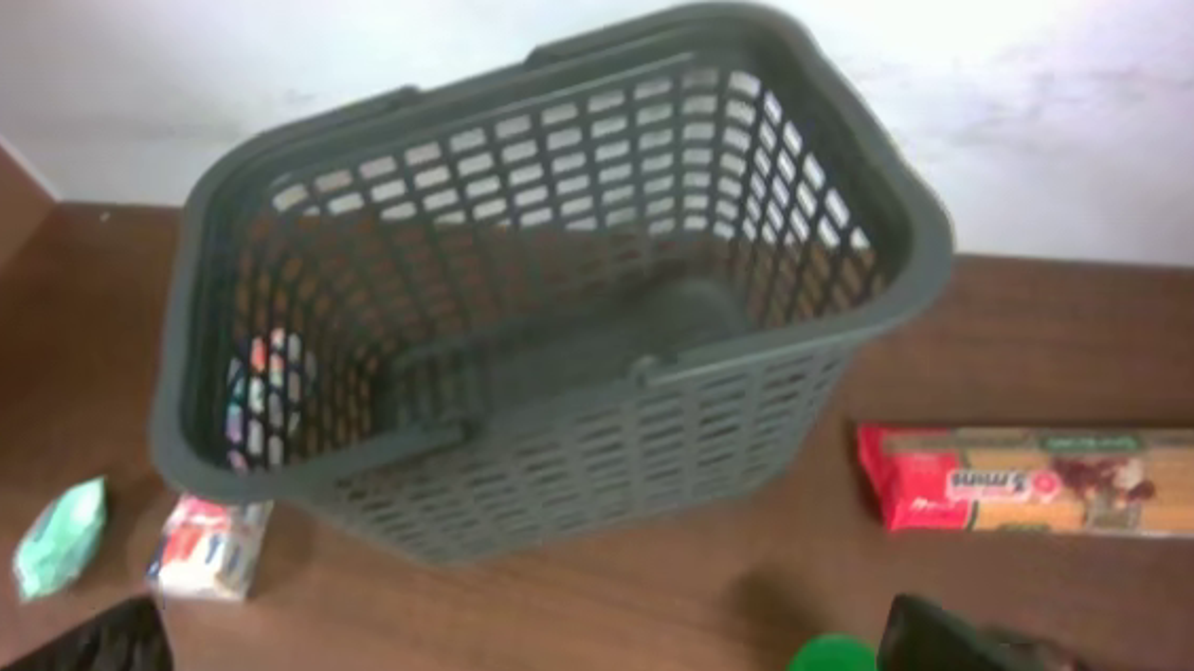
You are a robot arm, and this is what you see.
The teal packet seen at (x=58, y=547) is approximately 6.3cm in width.
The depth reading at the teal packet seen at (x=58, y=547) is 63.4cm.
